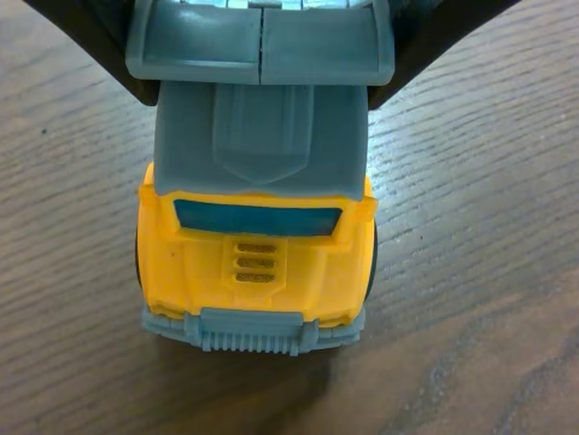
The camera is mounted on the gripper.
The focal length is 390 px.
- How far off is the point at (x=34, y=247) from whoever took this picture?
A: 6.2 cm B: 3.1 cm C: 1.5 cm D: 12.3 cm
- D
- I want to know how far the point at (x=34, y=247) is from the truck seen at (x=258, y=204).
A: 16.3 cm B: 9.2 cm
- B
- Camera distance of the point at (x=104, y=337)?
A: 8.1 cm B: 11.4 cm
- B
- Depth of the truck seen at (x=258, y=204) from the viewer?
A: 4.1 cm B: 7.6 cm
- B
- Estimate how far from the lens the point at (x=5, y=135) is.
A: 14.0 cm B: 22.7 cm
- A
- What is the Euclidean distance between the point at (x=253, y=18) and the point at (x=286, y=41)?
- 0.8 cm
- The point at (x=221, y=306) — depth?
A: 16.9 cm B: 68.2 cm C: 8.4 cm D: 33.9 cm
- C
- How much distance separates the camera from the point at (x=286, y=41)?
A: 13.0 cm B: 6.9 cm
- B
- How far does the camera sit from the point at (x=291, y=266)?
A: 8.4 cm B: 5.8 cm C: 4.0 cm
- A
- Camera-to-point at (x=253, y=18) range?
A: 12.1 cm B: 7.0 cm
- B
